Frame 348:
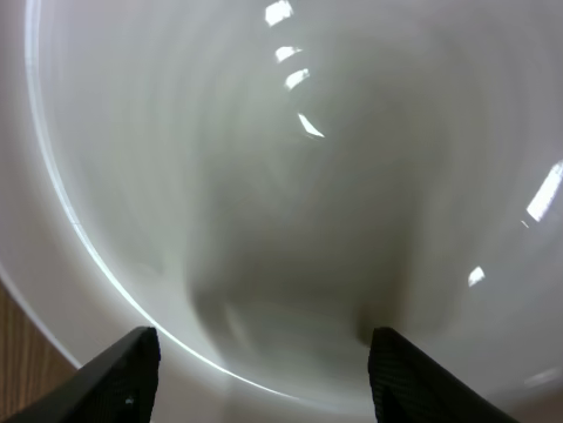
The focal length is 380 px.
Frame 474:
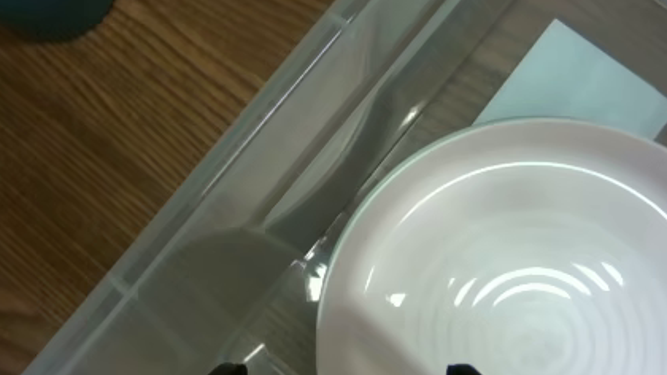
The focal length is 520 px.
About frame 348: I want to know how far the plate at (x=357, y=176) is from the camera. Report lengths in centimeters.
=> 9.2 cm.
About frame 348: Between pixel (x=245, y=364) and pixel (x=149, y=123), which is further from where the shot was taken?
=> Pixel (x=245, y=364).
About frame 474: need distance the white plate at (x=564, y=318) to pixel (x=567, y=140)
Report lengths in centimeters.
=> 7.8 cm.
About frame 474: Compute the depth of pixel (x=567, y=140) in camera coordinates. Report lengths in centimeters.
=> 22.5 cm.
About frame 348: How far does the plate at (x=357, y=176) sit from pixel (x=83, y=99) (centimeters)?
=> 7.2 cm.
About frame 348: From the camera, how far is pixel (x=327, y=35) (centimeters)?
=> 8.1 cm.
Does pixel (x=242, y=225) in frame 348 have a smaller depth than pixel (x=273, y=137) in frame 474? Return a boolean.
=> True
